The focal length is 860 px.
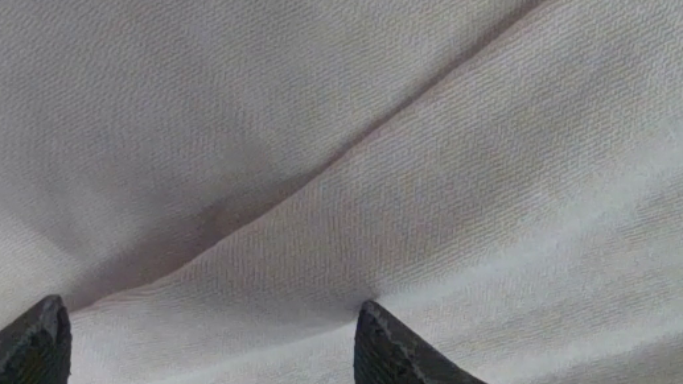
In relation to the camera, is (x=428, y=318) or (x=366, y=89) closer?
(x=366, y=89)

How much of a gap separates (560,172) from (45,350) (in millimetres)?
83

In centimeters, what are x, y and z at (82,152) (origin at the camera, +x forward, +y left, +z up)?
(14.5, 4.5, 0.7)

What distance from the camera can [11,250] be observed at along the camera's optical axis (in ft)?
0.52

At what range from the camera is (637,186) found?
144 mm

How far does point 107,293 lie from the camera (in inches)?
6.49

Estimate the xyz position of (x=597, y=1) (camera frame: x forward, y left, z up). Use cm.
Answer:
(12.5, -3.5, 2.6)

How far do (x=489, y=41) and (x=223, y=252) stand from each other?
0.06 m

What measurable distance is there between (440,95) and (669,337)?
0.225ft

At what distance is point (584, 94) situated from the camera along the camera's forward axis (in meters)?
0.13

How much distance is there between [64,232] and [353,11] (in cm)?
7.0

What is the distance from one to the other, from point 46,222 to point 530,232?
0.09 metres

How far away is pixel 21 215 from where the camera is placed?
15.4 cm

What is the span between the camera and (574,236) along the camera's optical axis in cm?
15.0

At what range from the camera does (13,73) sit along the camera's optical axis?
13.6cm

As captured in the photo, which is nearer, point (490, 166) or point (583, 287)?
point (490, 166)

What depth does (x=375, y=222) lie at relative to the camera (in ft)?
0.48

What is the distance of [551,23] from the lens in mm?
126

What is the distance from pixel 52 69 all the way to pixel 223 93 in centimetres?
2.8

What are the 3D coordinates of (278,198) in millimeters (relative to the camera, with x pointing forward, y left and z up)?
(149, 11, -1)
